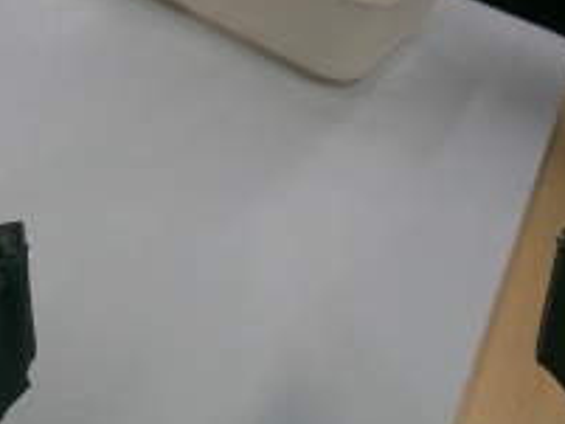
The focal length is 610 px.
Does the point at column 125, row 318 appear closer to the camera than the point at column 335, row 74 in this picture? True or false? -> true
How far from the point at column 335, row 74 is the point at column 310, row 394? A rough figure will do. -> 19 centimeters
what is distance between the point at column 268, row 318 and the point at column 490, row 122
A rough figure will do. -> 21 centimeters
